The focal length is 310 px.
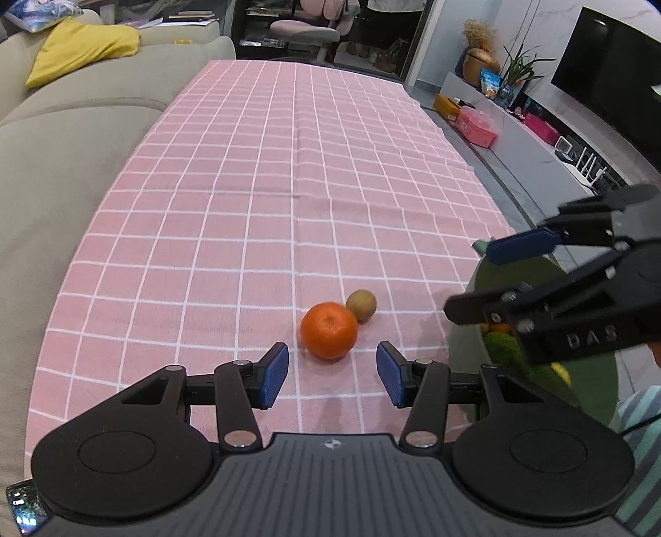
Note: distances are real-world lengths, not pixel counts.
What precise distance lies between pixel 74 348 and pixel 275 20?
8.662ft

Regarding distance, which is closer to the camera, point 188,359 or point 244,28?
point 188,359

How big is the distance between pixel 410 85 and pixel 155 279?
297.5 cm

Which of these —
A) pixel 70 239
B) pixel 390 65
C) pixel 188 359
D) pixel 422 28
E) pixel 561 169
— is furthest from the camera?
pixel 390 65

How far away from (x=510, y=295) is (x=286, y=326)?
0.574ft

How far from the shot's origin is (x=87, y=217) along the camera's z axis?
0.279 meters

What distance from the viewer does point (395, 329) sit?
0.270 m

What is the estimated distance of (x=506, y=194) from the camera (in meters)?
1.421

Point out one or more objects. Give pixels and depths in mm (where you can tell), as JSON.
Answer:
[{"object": "beige sofa", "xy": [83, 136]}, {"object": "TV bench", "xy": [537, 141], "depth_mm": 1399}, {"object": "pink checked tablecloth", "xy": [289, 186], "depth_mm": 363}, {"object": "brown kiwi", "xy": [362, 306], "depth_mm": 255}, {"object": "dark green bowl", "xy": [483, 285]}, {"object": "orange", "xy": [329, 331], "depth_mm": 218}]

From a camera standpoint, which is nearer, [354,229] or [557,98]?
[354,229]

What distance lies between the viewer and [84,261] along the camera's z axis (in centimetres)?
23.6

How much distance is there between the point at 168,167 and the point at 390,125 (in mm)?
436

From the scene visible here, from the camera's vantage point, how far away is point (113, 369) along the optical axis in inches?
7.35

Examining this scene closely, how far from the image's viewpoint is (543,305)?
0.353 feet

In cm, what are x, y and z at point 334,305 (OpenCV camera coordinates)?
(0.0, 2.3, 22.9)

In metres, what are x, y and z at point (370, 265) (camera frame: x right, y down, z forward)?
(0.037, -0.010, 0.312)

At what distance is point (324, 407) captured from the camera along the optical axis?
0.698ft

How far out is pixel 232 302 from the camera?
9.85 inches
